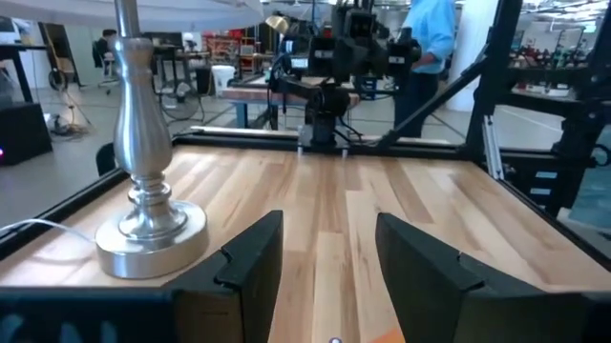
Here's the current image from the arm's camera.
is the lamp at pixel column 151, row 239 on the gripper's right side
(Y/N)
N

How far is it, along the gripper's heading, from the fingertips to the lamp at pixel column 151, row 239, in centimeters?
The lamp at pixel column 151, row 239: 21.2 cm.

